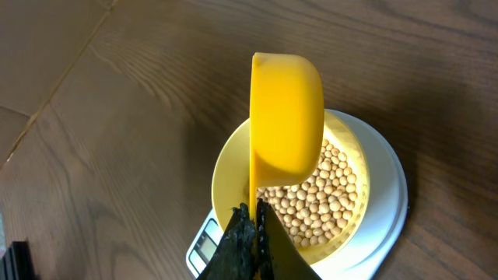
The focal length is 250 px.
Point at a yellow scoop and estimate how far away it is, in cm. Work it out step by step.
Pixel: (285, 117)
Edge pixels: (250, 136), (322, 137)
Apparent size = sqrt((322 - 250)^2 + (137 - 136)^2) = 72 px
True size: about 3.0 cm
Depth = focal length * true size / apparent size = 250 * 3.0 / 72 = 10.4 cm
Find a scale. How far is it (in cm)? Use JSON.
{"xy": [355, 263], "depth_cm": 18.1}
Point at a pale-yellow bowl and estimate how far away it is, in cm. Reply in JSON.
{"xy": [230, 177], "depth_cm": 21.8}
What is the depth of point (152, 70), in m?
0.492
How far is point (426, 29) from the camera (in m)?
0.251
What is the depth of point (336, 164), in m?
0.197
